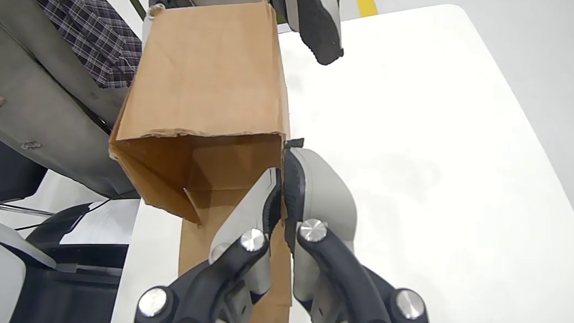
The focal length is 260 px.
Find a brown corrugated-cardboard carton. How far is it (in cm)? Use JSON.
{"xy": [203, 123], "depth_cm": 11.4}
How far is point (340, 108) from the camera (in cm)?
41.7
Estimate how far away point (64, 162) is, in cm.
61.4
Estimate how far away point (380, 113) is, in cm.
39.7
